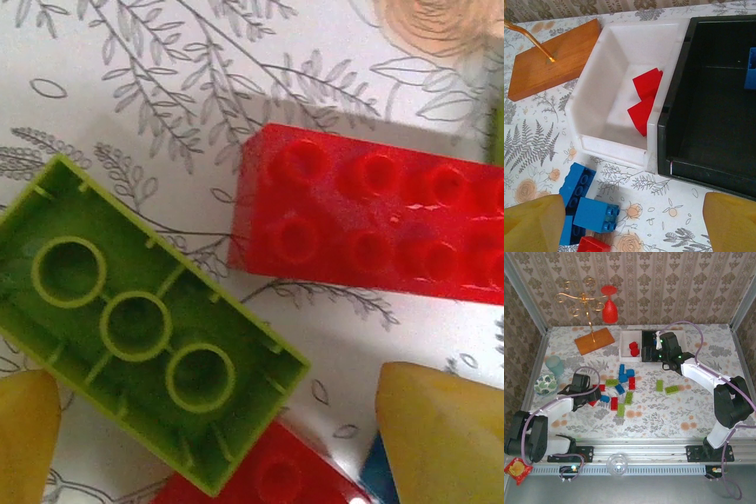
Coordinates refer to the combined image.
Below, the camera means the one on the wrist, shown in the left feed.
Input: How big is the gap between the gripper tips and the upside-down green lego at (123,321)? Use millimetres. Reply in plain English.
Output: Straight-line range from the fingertips to the upside-down green lego at (123,321): 24 millimetres.
